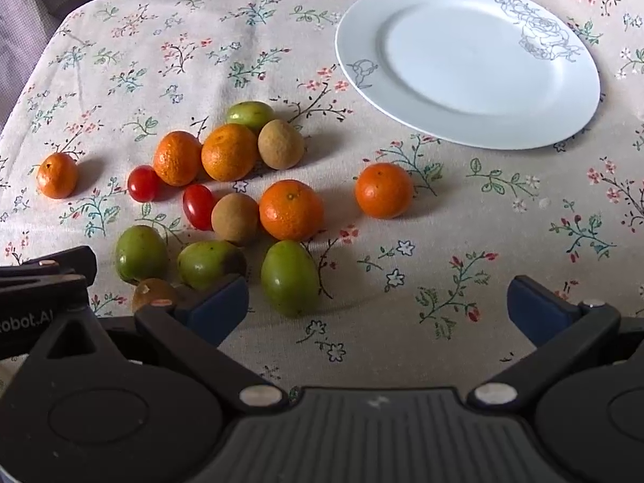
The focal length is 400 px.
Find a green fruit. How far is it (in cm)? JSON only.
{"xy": [289, 270], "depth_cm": 17.5}
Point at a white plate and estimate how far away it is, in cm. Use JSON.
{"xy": [467, 62], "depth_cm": 28.9}
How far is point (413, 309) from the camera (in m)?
0.189
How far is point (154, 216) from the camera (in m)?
0.216
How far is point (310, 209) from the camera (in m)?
0.196
